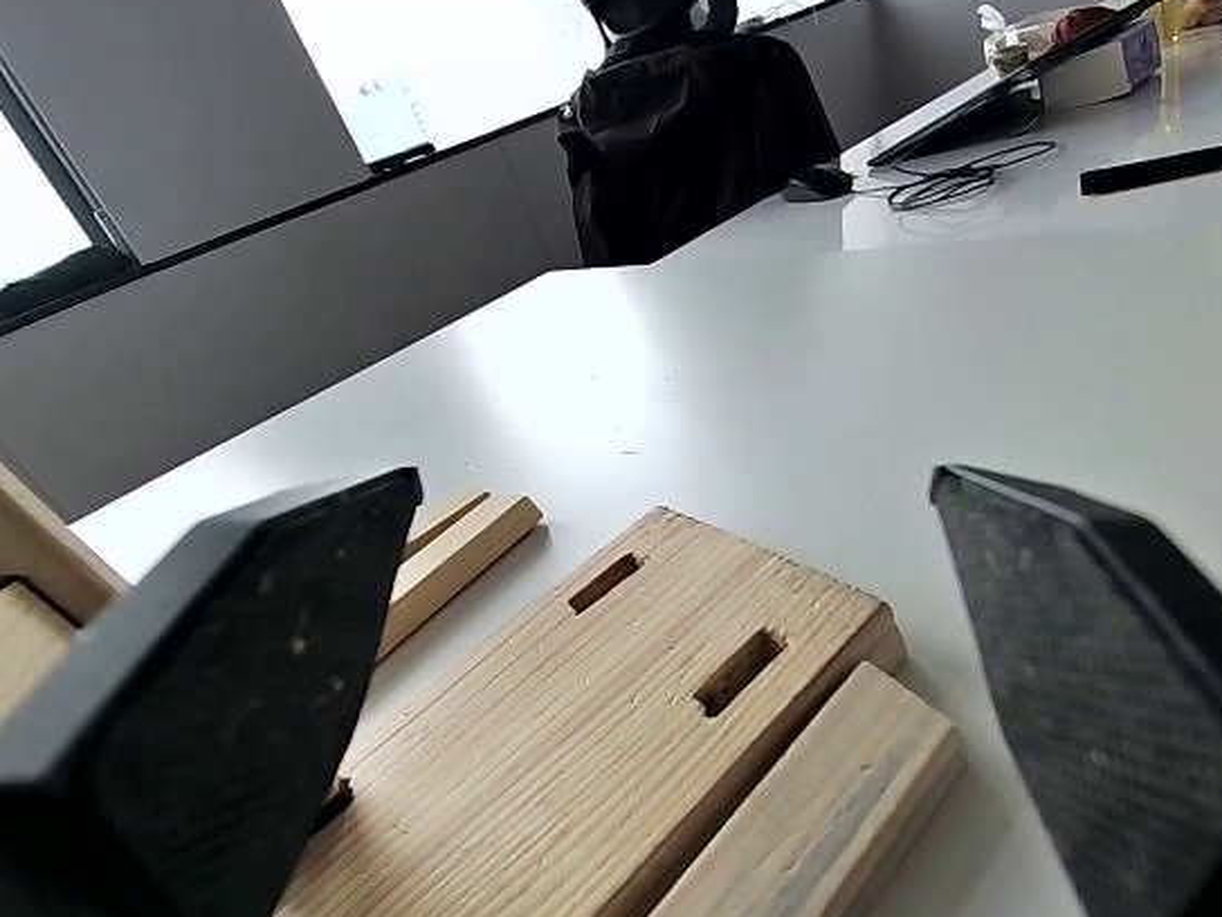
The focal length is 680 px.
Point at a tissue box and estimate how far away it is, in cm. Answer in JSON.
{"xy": [1117, 66], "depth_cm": 78.6}
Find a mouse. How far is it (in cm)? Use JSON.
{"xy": [814, 183], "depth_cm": 86.9}
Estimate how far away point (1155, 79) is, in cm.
81.8
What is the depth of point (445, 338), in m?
0.902
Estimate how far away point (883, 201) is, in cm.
77.2
